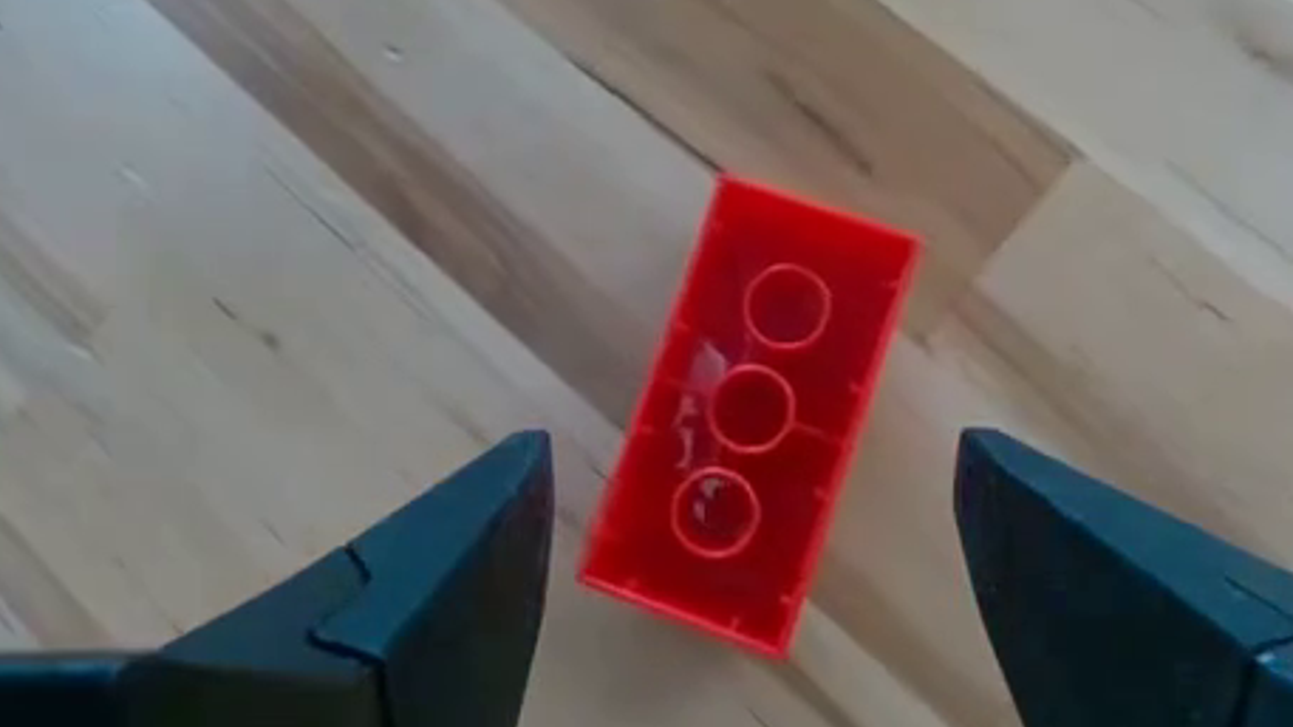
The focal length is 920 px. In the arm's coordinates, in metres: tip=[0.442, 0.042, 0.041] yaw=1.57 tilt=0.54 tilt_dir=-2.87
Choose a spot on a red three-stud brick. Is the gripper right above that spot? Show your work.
Red three-stud brick: pixel (751, 414)
Going straight down, the gripper lands at: (778, 464)
Gap right in the picture ≈ -0.004 m
Gap up in the picture ≈ 0.008 m
Picture right, in the arm's axes = (cos(yaw), sin(yaw)) = (cos(1.57), sin(1.57)) = (0.001, 1.000)
Picture up, in the arm's axes = (-sin(yaw), cos(yaw)) = (-1.000, 0.001)
Move = gap right · picture right + gap up · picture up = -0.004 · (0.001, 1.000) + 0.008 · (-1.000, 0.001) = (-0.008, -0.004) m
Goal = tip + move = (0.442, 0.042) + (-0.008, -0.004) = (0.434, 0.038) m
Distance to move = √((-0.008)² + (-0.004)²) = 0.009 m
Lined up (within 0.02 m)? 0.009 < 0.02, so yes
